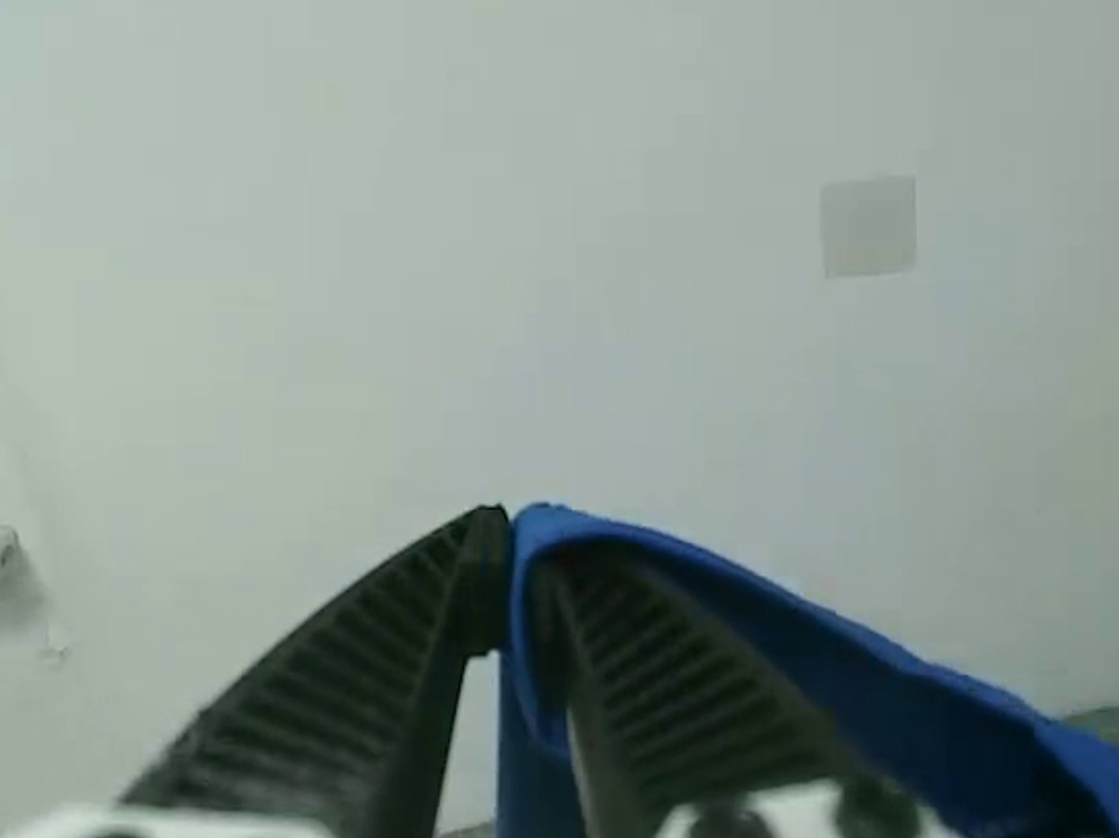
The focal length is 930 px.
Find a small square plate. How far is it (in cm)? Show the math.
Pixel: (872, 226)
Opposite edges: (820, 227), (915, 227)
Size in pixels = 915 - 820 = 95 px
Actual size ≈ 5.8 cm
Distance from the camera = focal length × actual size / size in pixels = 930 × 5.8 / 95 = 56.8 cm
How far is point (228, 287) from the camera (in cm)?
53.7
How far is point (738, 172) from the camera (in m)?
0.549
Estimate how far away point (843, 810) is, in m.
0.076
